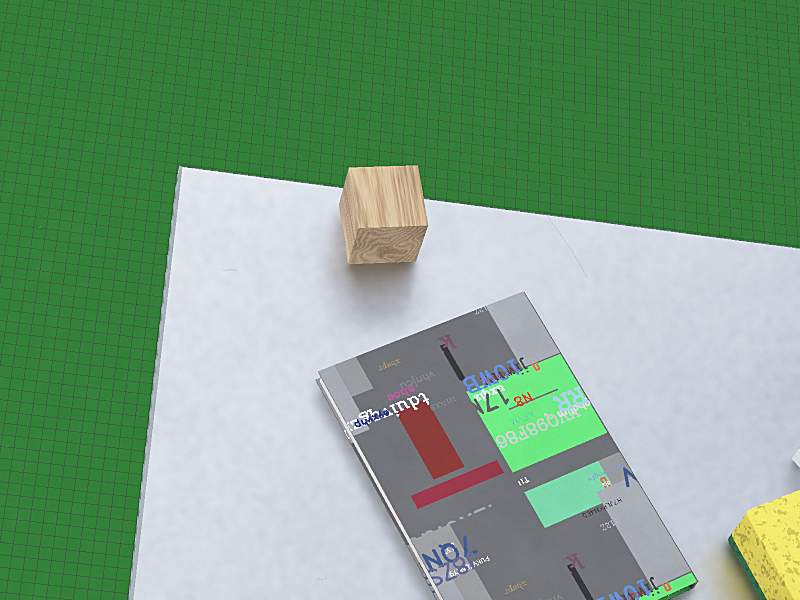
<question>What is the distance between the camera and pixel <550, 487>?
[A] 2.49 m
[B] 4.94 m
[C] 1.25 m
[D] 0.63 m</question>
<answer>[C] 1.25 m</answer>
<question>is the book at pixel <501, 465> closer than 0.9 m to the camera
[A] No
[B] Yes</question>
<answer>[A] No</answer>
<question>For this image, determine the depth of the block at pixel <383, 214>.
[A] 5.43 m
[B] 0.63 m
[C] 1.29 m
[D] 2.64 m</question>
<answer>[C] 1.29 m</answer>
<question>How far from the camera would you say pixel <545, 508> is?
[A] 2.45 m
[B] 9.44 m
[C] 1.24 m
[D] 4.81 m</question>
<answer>[C] 1.24 m</answer>
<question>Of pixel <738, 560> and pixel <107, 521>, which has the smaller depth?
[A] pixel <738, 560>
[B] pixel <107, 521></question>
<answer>[A] pixel <738, 560></answer>
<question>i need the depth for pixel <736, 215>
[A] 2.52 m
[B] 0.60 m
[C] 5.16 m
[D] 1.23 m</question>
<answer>[A] 2.52 m</answer>
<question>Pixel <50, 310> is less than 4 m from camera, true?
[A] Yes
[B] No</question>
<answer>[A] Yes</answer>
